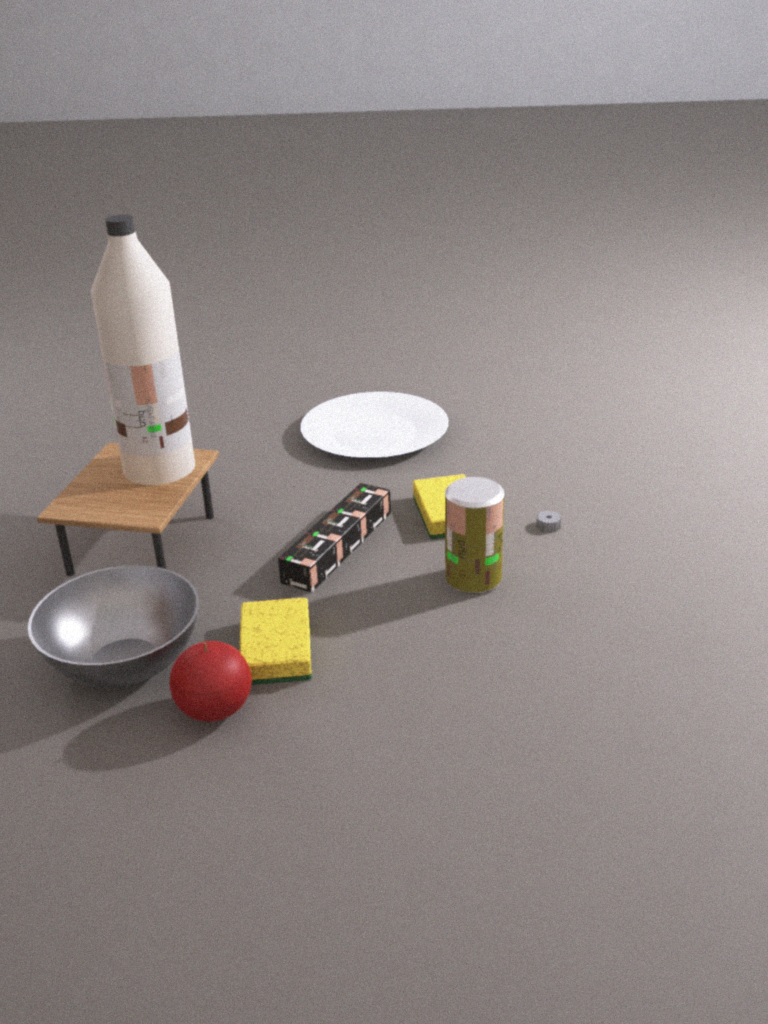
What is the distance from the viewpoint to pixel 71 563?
4.220 ft

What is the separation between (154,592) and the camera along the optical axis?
1187mm

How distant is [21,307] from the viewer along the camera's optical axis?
2129mm

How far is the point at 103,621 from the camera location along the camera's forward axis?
1181 millimetres

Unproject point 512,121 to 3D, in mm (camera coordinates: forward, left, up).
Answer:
(3534, -424, 1290)

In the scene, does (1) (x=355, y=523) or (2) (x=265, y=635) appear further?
(1) (x=355, y=523)

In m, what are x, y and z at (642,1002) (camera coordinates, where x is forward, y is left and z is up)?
(0.782, -0.189, -0.359)

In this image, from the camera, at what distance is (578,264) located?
2.239 m

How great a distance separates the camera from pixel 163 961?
82.6cm

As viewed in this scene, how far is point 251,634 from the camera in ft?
3.722

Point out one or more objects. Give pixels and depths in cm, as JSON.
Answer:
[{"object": "gear", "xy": [548, 521], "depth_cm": 133.5}, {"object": "can", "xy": [474, 534], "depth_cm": 118.5}]

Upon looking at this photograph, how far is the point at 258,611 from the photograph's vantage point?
1170mm

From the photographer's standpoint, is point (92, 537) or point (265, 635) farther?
point (92, 537)

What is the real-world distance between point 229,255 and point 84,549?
1.204 metres

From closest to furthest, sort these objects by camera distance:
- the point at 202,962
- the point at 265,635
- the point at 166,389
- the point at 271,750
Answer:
the point at 202,962 < the point at 271,750 < the point at 265,635 < the point at 166,389

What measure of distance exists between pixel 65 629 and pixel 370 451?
54.5 centimetres

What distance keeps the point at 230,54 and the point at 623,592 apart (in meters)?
3.089

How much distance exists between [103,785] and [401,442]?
0.727 m
